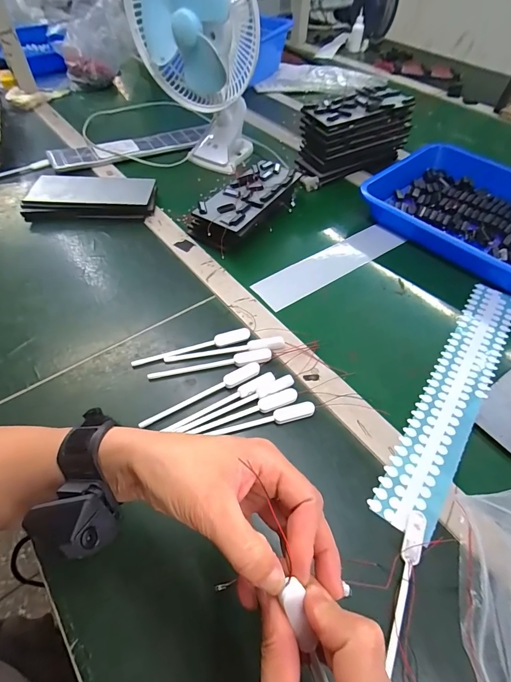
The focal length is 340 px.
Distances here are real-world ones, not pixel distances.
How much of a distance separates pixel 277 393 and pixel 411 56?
128.5cm

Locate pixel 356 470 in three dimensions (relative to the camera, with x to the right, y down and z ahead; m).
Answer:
(0.101, 0.130, 0.338)

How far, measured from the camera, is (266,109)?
976mm

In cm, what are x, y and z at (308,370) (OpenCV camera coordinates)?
(6.3, 3.6, 40.7)

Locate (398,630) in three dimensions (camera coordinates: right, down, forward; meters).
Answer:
(0.111, 0.225, 0.257)

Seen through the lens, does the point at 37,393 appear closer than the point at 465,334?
Yes

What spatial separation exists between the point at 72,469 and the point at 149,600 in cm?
13.8

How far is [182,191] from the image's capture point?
65.7 cm

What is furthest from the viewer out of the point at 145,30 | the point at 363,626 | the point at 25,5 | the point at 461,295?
the point at 25,5

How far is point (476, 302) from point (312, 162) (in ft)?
1.237

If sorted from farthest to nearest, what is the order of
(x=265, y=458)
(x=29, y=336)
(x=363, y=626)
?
(x=29, y=336) → (x=265, y=458) → (x=363, y=626)

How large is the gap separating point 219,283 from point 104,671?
42.1cm

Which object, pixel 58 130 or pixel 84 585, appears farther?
pixel 58 130

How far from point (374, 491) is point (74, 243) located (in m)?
0.548

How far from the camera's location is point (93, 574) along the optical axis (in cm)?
27.5

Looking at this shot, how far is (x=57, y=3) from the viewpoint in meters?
1.358

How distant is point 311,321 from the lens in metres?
0.459

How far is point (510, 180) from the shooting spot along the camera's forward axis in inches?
25.36

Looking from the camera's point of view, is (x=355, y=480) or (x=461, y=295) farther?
(x=461, y=295)

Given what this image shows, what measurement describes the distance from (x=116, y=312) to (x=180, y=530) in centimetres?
28.5

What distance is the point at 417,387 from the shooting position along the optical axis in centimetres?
40.2

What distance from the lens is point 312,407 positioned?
14.53 inches

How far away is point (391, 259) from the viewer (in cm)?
55.2
